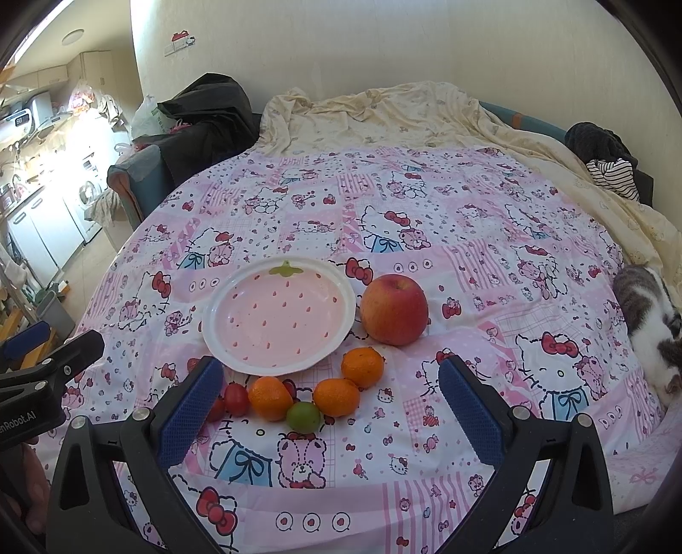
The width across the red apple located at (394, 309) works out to 7.8 centimeters.
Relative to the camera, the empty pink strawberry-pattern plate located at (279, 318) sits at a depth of 34.5 centimeters.
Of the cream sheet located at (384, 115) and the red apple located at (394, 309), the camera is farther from the cream sheet.
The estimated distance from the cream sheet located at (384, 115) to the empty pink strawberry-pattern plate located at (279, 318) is 127.3 centimeters.
